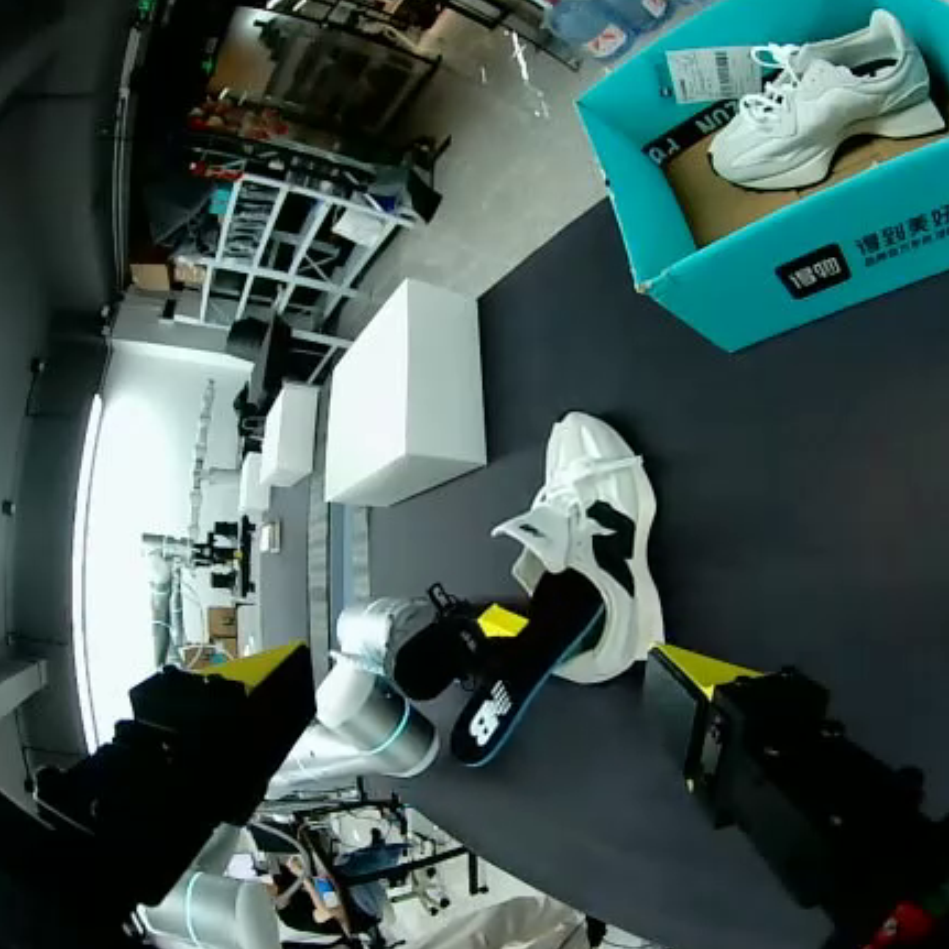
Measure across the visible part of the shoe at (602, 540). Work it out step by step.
Real span ≈ 14.9 cm
Edge pixels: (518, 578), (652, 518)
Apparent span = √((652 − 518)² + (578 − 518)²) = 147 px
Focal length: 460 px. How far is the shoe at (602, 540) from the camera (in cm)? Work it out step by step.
Depth = focal length × real span ÷ apparent span = 460 × 14.9 ÷ 147 = 46.6 cm
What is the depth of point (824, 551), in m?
0.30
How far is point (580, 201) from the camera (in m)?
1.68
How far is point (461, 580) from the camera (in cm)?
73.4
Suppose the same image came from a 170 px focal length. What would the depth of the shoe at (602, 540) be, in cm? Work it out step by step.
Depth = focal length × real span ÷ apparent span = 170 × 14.9 ÷ 147 = 17.2 cm
